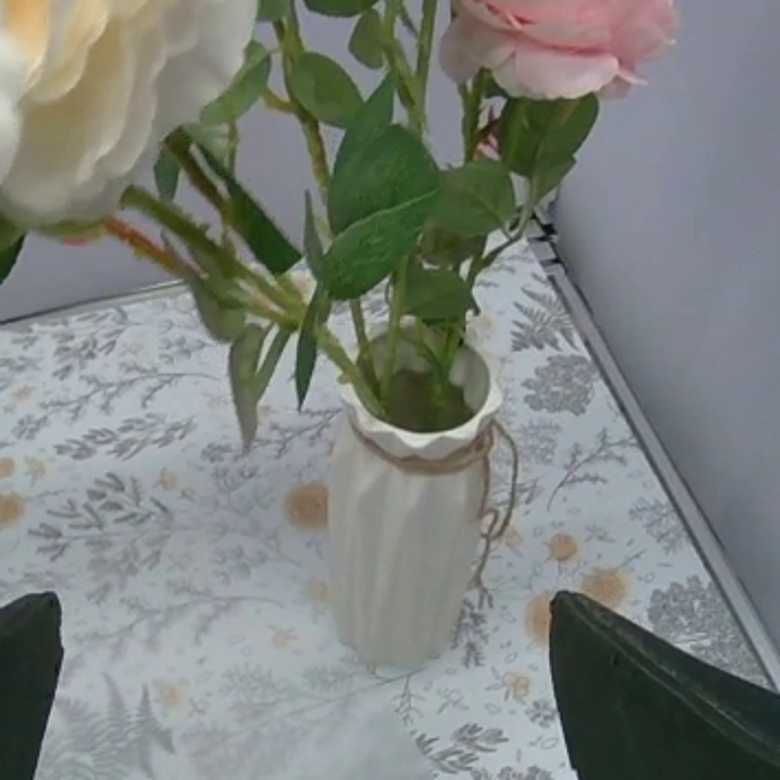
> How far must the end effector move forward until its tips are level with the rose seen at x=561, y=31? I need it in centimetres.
21.2 cm
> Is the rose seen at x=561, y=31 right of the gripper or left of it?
right
